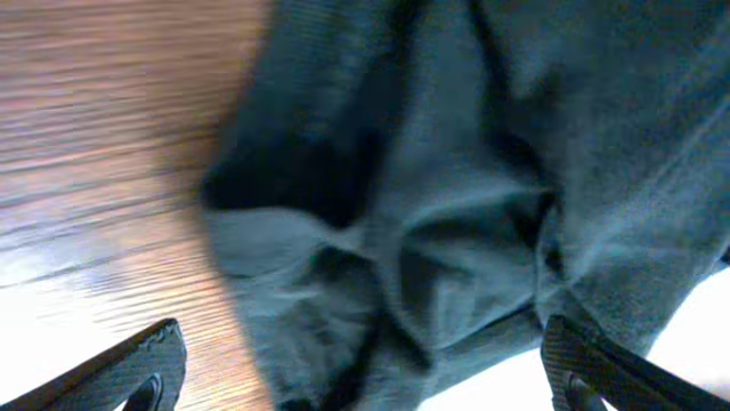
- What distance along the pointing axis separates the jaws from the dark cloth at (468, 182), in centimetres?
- 3.7 centimetres.
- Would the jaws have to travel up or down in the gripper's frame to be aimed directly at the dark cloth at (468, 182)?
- Up.
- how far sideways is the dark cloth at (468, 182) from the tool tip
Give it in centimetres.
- 3.3 centimetres to the right.
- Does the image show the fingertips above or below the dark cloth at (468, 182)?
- Below.
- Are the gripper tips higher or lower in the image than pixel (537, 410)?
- Higher.
